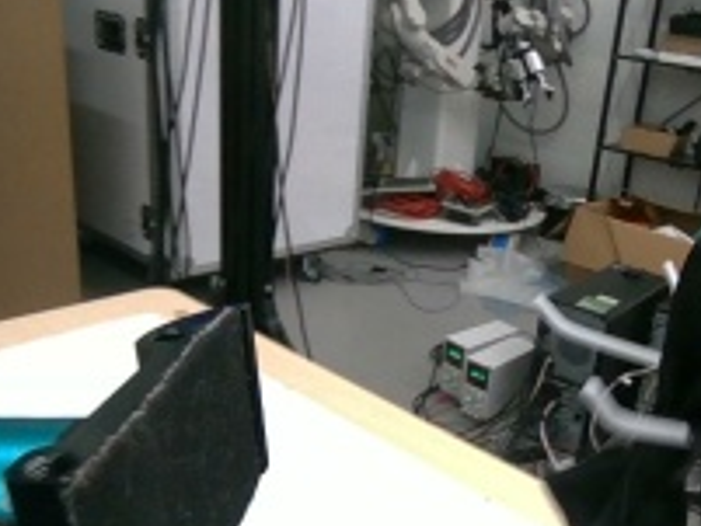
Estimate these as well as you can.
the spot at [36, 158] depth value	2.04 m
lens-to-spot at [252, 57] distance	1.43 m
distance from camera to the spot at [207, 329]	0.09 m
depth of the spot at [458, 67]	3.00 m
